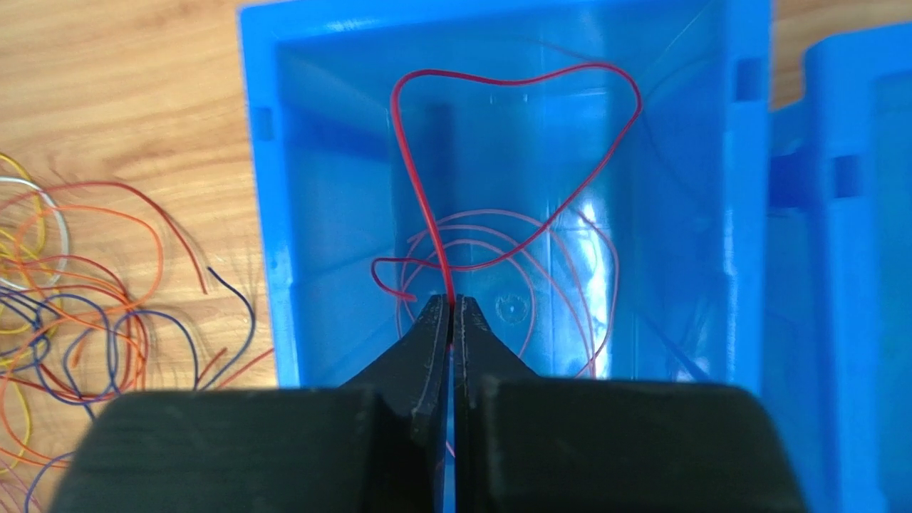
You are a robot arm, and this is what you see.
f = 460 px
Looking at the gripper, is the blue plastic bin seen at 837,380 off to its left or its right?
right
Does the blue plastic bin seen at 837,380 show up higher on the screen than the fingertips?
no
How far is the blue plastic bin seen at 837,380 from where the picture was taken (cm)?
12.6
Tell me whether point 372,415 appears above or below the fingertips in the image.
below
